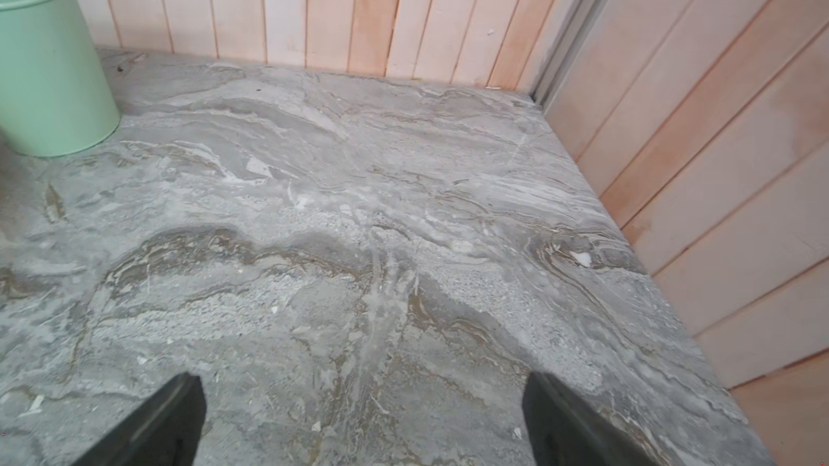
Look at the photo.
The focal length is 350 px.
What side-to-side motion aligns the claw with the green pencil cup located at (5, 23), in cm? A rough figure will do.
Approximately 30 centimeters left.
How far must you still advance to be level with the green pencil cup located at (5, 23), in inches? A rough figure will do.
The green pencil cup located at (5, 23): 10 inches.
